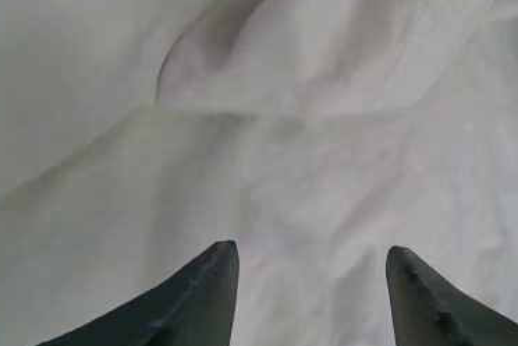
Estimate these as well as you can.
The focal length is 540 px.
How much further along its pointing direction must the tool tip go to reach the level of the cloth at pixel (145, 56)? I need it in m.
0.065 m
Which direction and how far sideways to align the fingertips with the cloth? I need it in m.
0.055 m to the left
